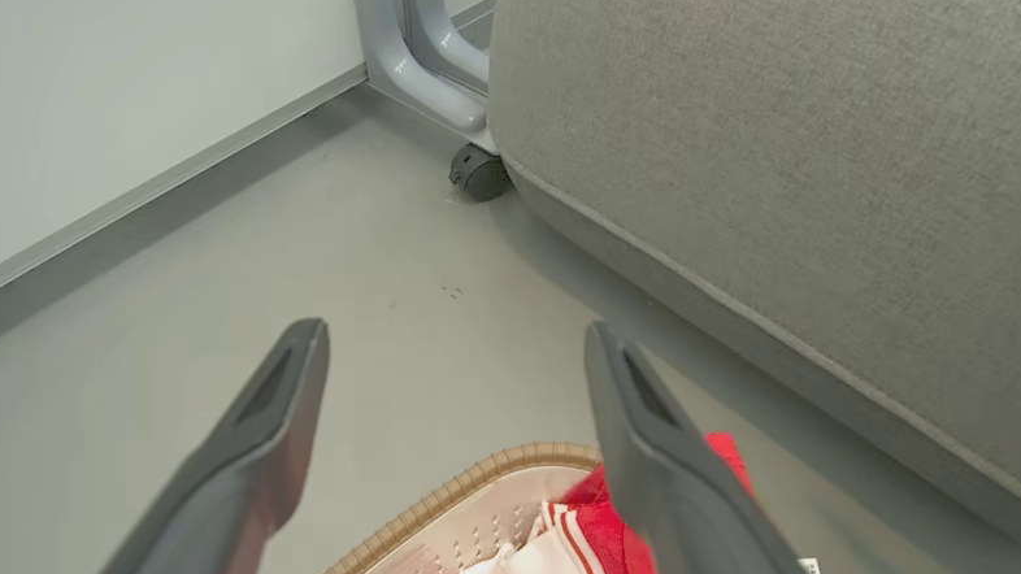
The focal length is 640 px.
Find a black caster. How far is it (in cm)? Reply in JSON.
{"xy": [481, 181], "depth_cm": 63.3}
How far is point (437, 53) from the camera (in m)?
0.686
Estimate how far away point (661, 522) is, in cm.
7.5
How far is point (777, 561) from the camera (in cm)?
6.4
